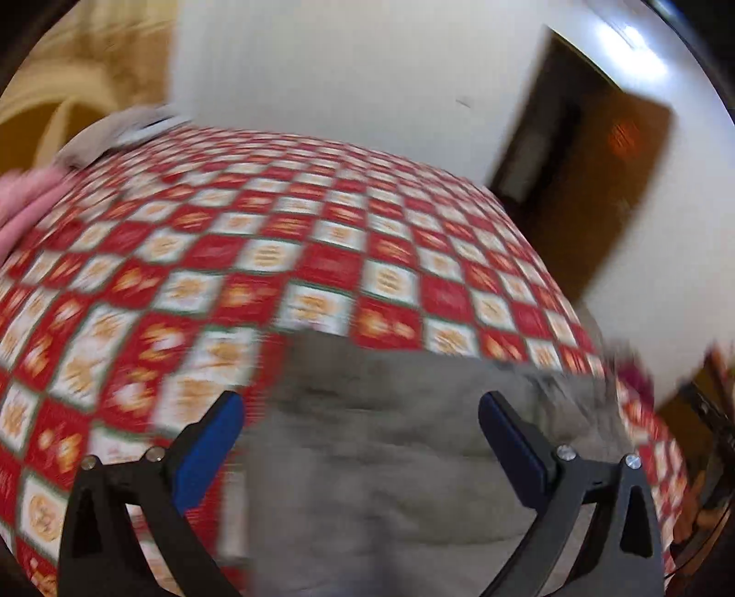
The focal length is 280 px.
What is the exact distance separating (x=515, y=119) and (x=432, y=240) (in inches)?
78.22

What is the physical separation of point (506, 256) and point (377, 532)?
2.208 ft

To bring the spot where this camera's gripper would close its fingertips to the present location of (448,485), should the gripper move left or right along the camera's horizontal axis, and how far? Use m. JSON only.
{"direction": "right", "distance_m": 0.085}

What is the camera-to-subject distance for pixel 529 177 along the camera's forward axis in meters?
3.236

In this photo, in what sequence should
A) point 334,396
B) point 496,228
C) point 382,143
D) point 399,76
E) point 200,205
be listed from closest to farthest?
point 334,396 < point 200,205 < point 496,228 < point 399,76 < point 382,143

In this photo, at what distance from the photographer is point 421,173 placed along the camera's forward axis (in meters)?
0.987

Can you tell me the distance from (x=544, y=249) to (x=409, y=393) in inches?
105.22

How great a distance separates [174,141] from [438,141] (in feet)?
5.865

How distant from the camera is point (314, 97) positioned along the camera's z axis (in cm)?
157.0

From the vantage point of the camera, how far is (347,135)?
179.3 centimetres

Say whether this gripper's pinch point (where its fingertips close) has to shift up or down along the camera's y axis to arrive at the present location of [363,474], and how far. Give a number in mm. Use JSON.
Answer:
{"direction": "down", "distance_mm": 108}

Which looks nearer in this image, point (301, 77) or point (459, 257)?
point (459, 257)

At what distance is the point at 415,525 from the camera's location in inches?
7.64

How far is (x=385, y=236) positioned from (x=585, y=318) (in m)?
2.138

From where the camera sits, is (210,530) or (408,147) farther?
(408,147)

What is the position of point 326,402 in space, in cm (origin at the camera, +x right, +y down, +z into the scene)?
(-3.2, 8.7, 26.5)

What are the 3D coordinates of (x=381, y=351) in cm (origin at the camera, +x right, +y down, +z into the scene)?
(2.5, 4.3, 32.6)

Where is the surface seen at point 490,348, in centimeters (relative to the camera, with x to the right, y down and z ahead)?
(20.0, 5.3, 39.8)

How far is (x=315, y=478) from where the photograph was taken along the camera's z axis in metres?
0.210

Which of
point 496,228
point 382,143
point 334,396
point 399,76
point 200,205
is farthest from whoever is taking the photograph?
point 382,143

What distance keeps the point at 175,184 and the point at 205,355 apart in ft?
1.709

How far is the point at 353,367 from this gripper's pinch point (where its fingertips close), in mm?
165

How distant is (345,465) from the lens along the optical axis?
0.226m

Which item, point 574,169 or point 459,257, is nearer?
point 459,257

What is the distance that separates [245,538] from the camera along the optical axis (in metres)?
0.161

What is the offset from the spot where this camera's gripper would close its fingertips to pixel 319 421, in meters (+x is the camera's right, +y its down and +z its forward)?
(-0.037, 0.067, 0.121)

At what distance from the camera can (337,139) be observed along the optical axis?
180.8 centimetres
